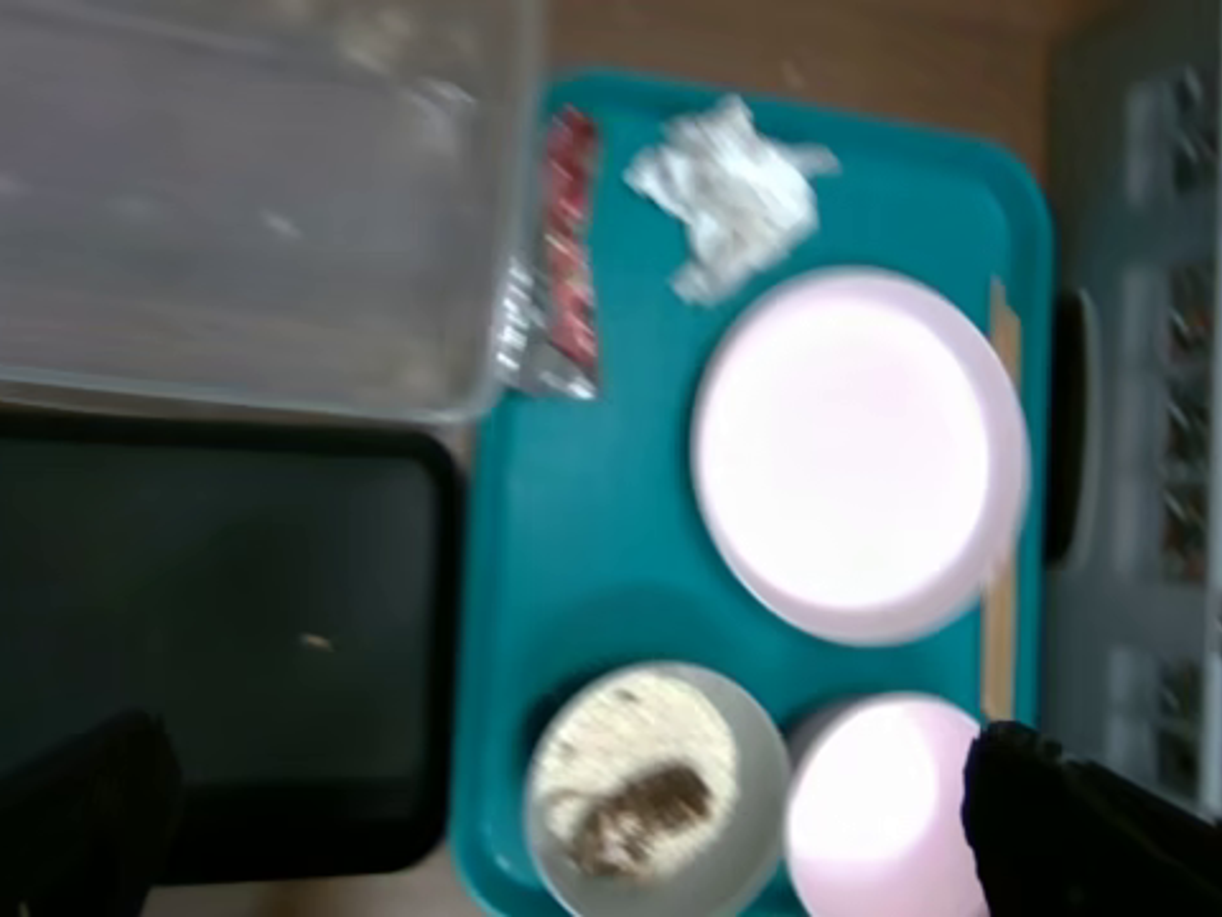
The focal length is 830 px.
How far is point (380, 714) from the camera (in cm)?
38.0
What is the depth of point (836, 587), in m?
0.43
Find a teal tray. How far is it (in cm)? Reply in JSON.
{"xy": [604, 589], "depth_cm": 40.7}
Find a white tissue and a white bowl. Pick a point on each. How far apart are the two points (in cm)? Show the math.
White tissue: pixel (729, 179), depth: about 39.9 cm
White bowl: pixel (859, 429), depth: about 43.6 cm
Gap across the image: about 14.1 cm
Depth gap = 43.6 - 39.9 = 3.7 cm
Straight-line distance = sqrt(gap across the image^2 + depth gap^2) = sqrt(14.1^2 + 3.7^2) = 14.6 cm
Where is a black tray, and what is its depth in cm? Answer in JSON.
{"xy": [44, 571], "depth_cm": 35.4}
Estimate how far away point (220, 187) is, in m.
0.38
